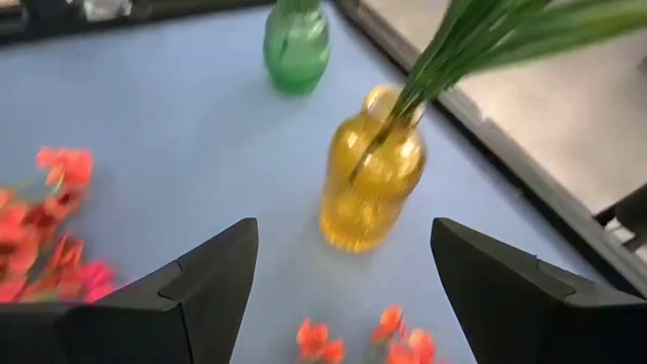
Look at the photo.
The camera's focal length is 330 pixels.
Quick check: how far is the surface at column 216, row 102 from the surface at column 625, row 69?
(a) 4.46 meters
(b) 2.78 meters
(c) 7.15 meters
b
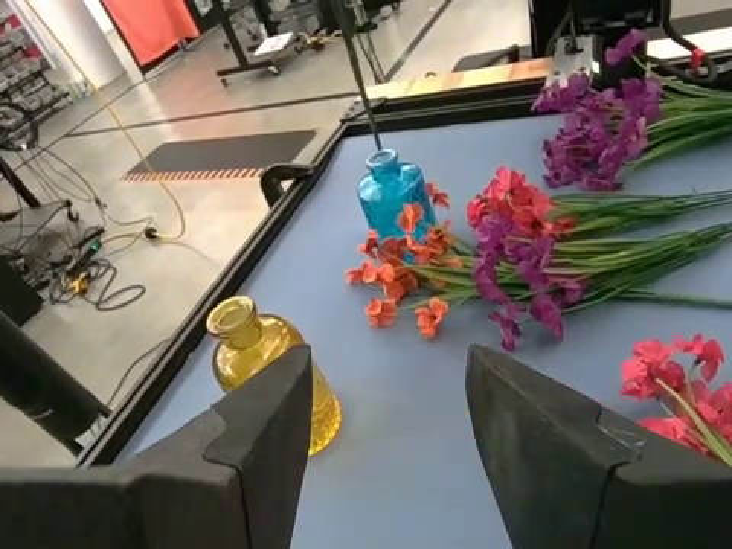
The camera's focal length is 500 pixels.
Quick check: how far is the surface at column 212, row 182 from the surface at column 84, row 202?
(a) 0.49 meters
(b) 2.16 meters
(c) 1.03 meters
c
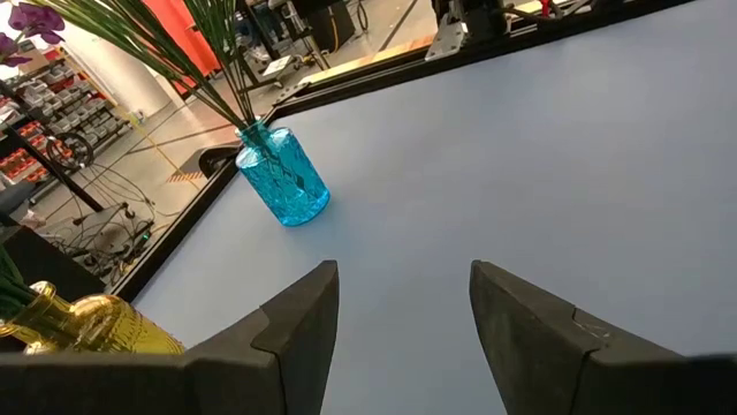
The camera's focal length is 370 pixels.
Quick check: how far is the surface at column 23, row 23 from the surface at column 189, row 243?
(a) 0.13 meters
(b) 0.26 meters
b
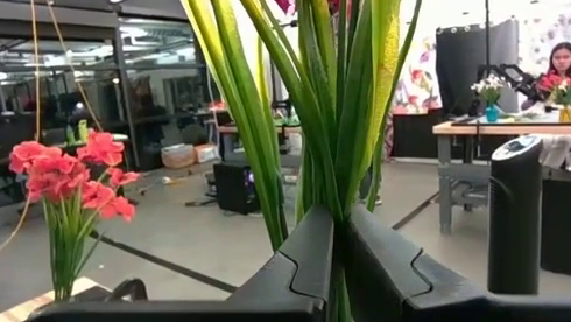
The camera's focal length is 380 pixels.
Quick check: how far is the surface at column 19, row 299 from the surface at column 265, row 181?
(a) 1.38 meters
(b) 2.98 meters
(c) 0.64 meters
b
